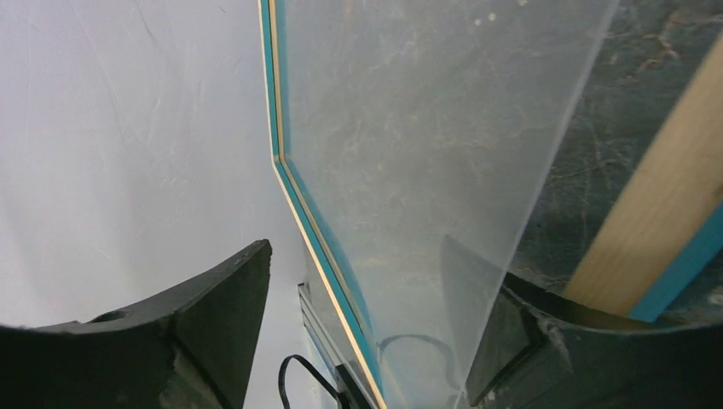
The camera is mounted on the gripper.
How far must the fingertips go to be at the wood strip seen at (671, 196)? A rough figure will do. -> About 10 centimeters.
